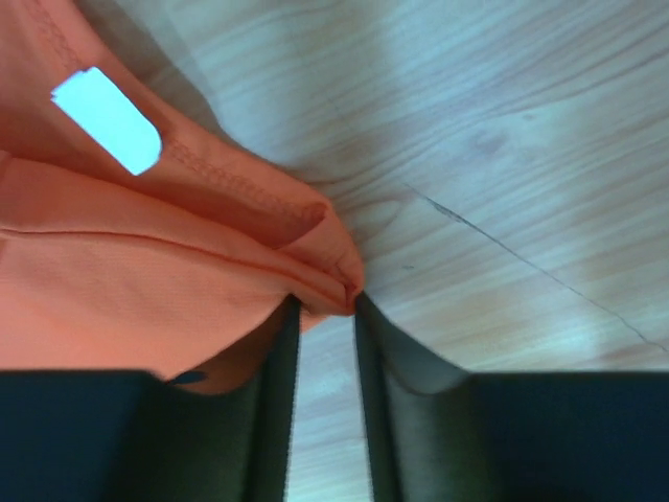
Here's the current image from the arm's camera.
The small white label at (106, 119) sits 11.0 cm from the camera.
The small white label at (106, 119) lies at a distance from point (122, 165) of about 1.5 cm.
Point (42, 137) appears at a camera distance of 11.8 cm.
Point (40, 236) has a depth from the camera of 12.9 cm.
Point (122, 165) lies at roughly 12.1 cm from the camera.
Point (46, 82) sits 10.8 cm from the camera.
